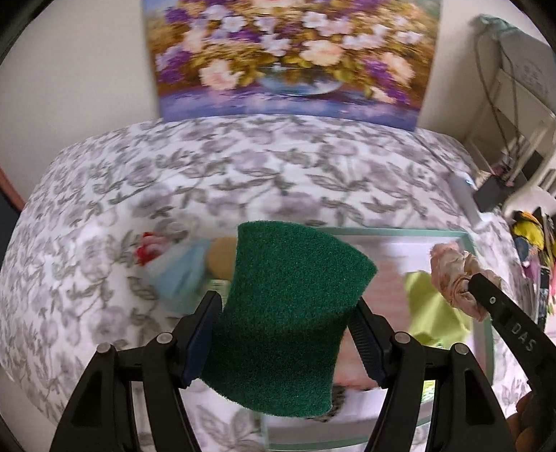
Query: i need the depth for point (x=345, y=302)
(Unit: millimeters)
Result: around 97 mm
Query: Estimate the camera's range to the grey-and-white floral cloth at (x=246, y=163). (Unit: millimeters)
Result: around 327 mm
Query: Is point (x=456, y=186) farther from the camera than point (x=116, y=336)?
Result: yes
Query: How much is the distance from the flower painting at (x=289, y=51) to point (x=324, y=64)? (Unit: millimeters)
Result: around 72 mm
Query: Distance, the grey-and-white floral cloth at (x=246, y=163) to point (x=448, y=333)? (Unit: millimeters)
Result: around 362 mm
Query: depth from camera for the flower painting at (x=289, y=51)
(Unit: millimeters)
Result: around 322 mm
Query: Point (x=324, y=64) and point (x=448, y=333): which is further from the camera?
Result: point (x=324, y=64)
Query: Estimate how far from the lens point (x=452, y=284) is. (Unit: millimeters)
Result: around 138 mm
